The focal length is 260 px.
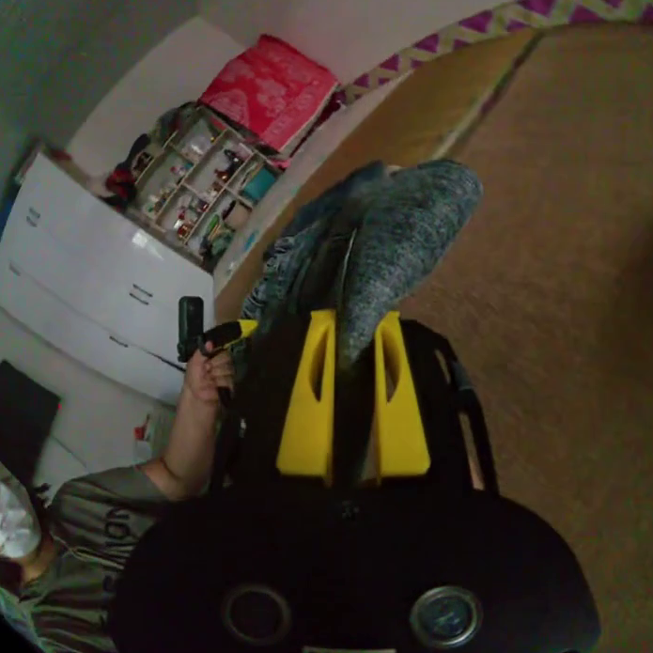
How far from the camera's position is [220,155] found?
303.0 centimetres

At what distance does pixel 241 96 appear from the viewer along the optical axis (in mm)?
2434

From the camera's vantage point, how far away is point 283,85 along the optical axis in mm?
2406

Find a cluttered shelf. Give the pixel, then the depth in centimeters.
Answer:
(197,180), 313.4 centimeters

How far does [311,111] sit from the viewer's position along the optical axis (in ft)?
8.57

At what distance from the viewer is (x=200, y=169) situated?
306.6 centimetres

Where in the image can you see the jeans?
(395, 238)

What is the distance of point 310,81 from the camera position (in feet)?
7.87

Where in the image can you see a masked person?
(20, 508)

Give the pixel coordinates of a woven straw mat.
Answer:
(621, 226)

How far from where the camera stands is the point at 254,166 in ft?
10.52

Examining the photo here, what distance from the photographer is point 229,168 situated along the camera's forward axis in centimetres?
314.0
